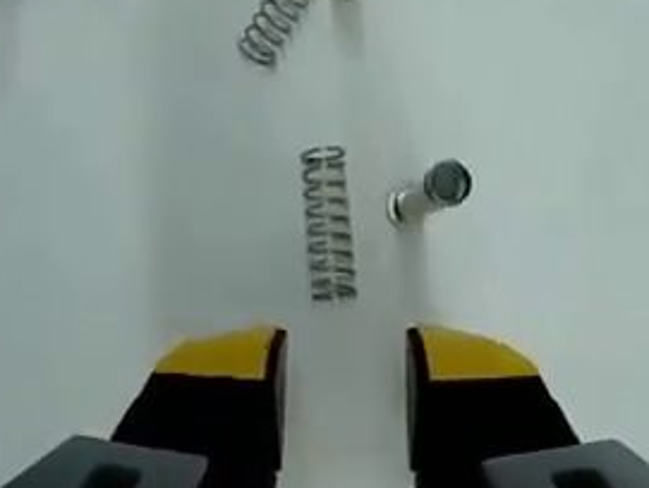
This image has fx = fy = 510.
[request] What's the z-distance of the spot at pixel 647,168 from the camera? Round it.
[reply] Somewhere near 7 in.
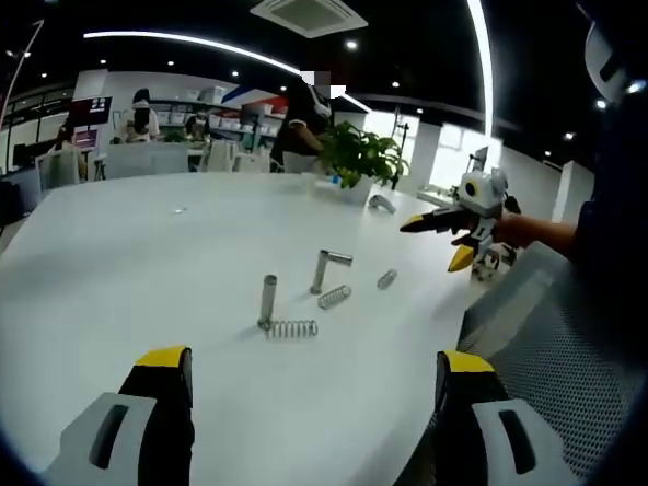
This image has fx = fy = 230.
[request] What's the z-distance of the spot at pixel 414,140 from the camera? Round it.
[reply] Somewhere near 176 in.
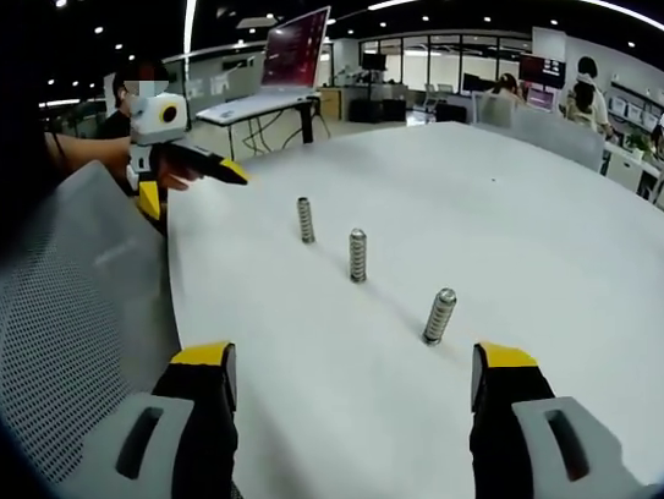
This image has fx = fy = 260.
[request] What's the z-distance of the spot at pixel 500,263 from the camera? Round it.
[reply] Somewhere near 10 in.
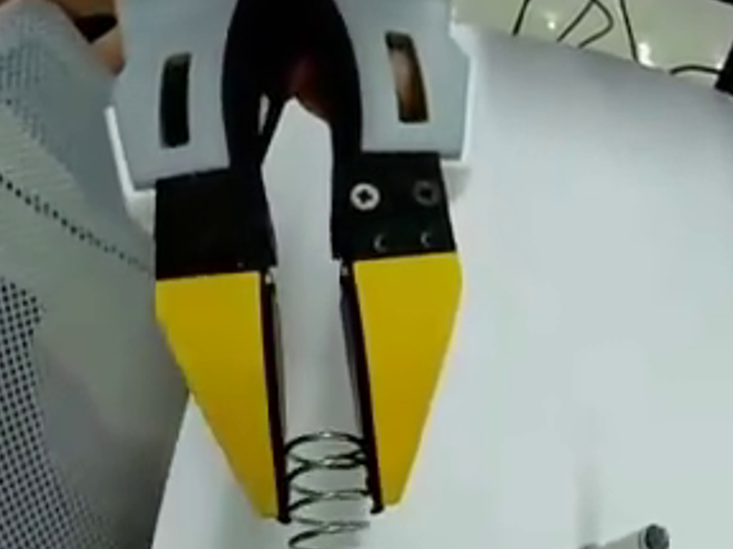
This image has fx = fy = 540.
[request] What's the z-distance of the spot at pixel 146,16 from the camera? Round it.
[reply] Somewhere near 4 in.
